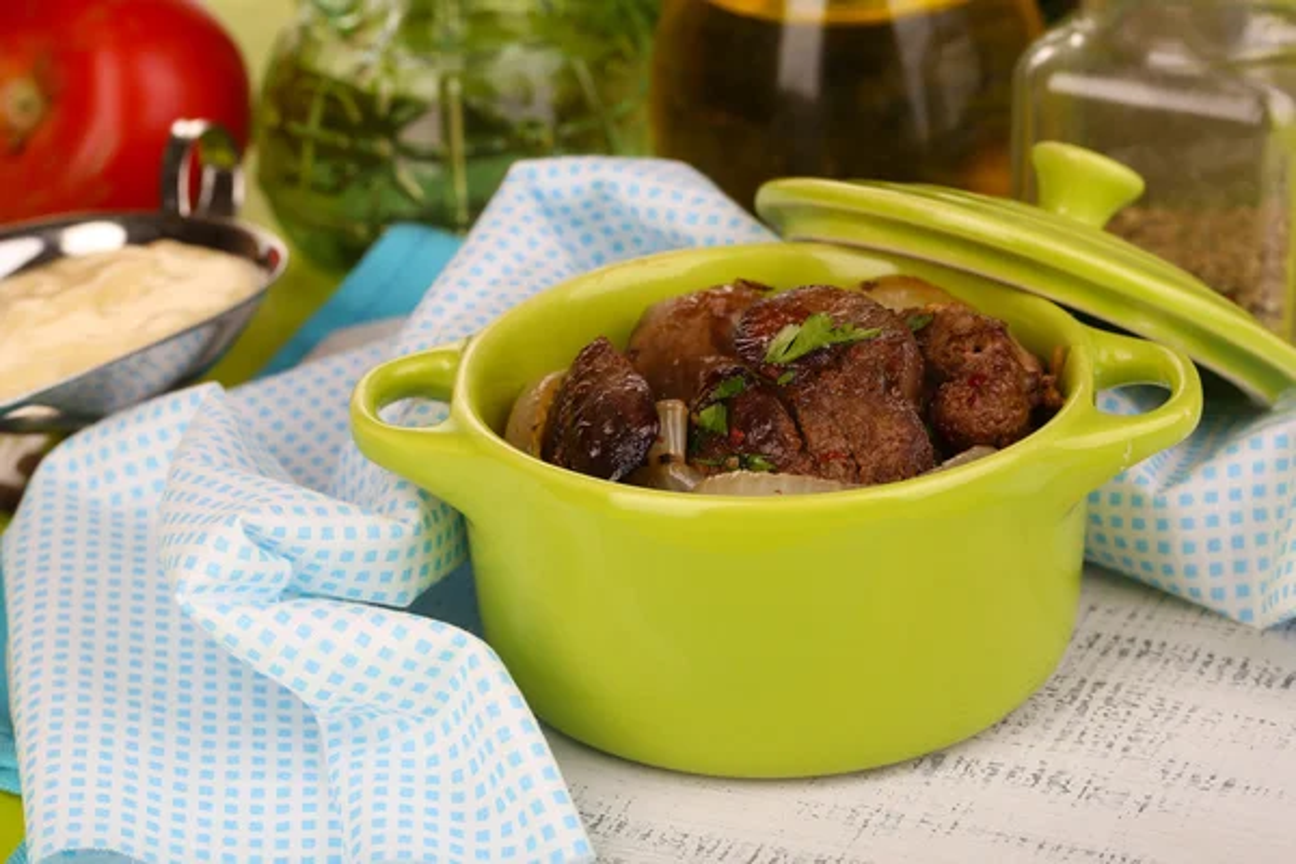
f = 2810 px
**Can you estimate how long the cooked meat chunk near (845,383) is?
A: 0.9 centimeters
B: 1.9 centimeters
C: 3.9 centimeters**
C

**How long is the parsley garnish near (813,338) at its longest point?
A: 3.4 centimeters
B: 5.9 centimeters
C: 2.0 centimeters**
C

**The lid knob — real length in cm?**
2.2 centimeters

